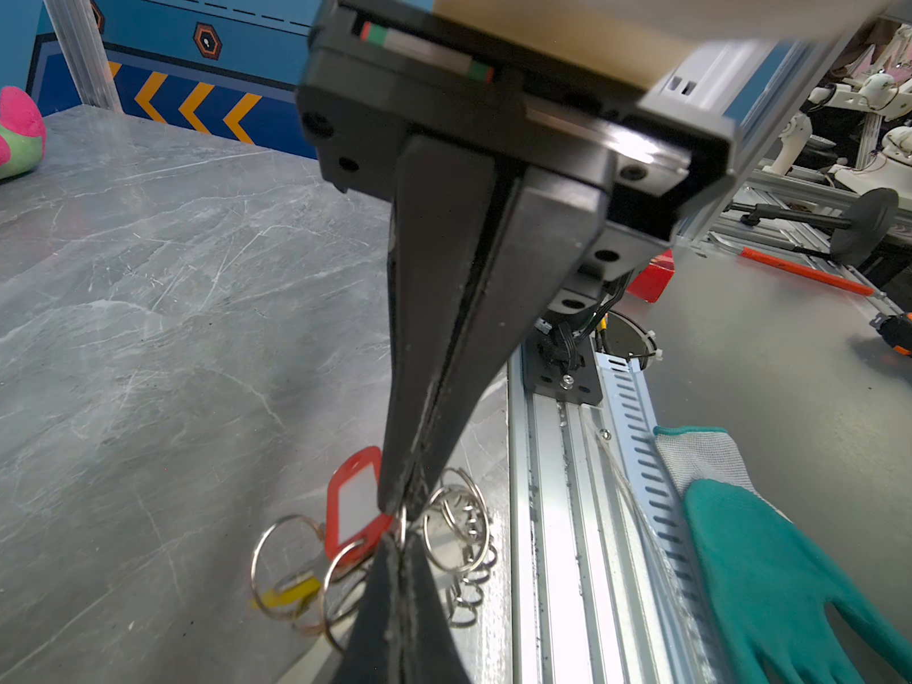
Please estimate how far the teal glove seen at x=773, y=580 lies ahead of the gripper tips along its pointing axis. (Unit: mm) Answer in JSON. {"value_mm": 89}
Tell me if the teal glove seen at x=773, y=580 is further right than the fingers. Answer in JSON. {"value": true}
